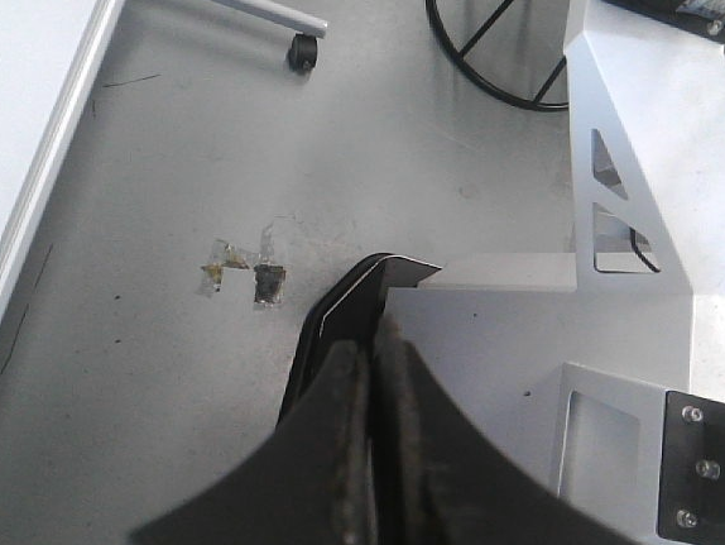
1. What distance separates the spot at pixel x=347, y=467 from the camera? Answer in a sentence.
The z-distance from the camera to the spot at pixel x=347, y=467 is 80 mm.
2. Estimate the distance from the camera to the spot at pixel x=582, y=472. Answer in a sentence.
The spot at pixel x=582, y=472 is at a depth of 487 mm.
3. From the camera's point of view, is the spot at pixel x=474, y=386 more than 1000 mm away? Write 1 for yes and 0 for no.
0
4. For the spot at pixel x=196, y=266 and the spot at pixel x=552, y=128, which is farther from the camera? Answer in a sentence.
When the spot at pixel x=196, y=266 and the spot at pixel x=552, y=128 are compared by camera distance, the farther is the spot at pixel x=552, y=128.
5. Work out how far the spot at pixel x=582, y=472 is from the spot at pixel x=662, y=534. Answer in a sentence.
distance from the spot at pixel x=582, y=472 to the spot at pixel x=662, y=534 is roughly 162 mm
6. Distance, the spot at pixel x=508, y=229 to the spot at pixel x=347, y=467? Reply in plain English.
Straight-line distance, the spot at pixel x=508, y=229 to the spot at pixel x=347, y=467: 1120 mm.
